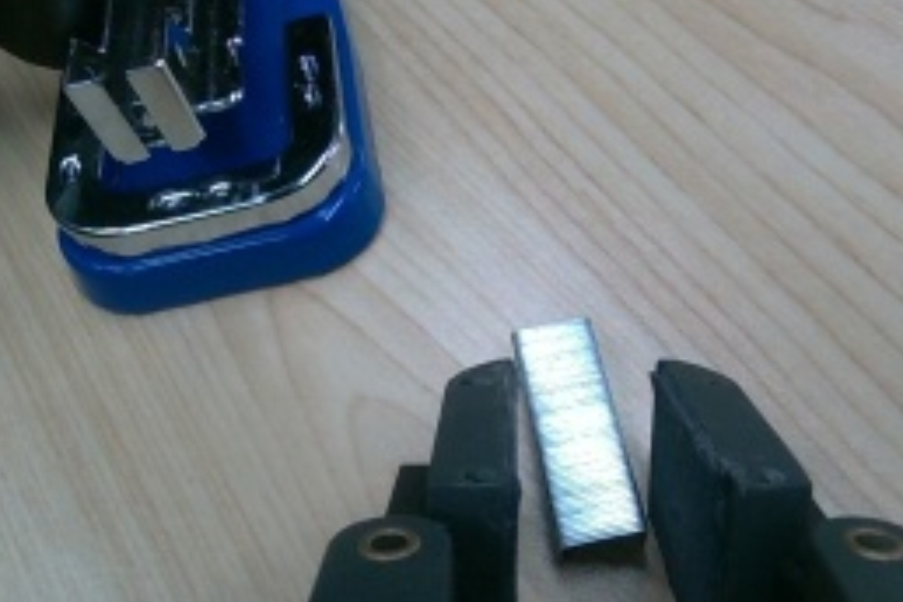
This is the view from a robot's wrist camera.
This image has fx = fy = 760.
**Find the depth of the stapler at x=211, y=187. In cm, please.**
12.7 centimeters, roughly.

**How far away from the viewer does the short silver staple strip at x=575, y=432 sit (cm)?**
It's about 10.0 centimeters away.

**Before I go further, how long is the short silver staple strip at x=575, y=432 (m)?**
It's about 0.032 meters long.

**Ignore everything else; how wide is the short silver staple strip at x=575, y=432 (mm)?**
10 millimeters wide.

